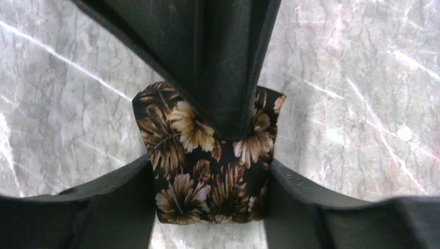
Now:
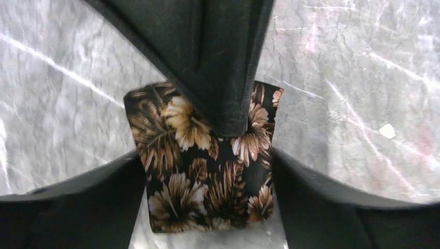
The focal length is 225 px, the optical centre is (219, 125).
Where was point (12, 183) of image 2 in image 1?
[21, 182]
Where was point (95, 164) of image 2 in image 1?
[108, 163]
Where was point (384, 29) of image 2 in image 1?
[411, 25]
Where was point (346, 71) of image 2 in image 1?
[369, 71]
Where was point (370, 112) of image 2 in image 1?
[389, 114]
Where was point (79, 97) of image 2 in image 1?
[86, 91]
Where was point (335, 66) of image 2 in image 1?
[358, 64]
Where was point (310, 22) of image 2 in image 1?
[335, 14]
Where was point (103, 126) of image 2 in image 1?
[114, 123]
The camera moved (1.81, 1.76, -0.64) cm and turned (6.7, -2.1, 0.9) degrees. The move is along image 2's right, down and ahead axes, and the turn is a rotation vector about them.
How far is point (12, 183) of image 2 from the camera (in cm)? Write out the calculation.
In image 1: (21, 182)
Lens distortion: small
Corrected for the turn = (21, 182) rotated by (-6.7, 2.1, -0.9) degrees = (29, 212)
Parallax in y = 212 − 183 = 29 px
Pixels from centre = 212 − 125 = 87 px
Depth = (focal length × move down − pixels from centre × move ahead) ÷ parallax = (225 × 1.76 − 87 × (-0.64)) ÷ 29 = (396 − (-55.68)) ÷ 29 = 451.68 ÷ 29 = 15.6 cm
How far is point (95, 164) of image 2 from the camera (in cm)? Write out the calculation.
In image 1: (108, 163)
Lens distortion: small
Corrected for the turn = (108, 163) rotated by (-6.7, 2.1, -0.9) degrees = (116, 192)
Parallax in y = 192 − 164 = 28 px
Pixels from centre = 192 − 125 = 67 px
Depth = (focal length × move down − pixels from centre × move ahead) ÷ parallax = (225 × 1.76 − 67 × (-0.64)) ÷ 28 = (396 − (-42.88)) ÷ 28 = 438.88 ÷ 28 = 15.7 cm
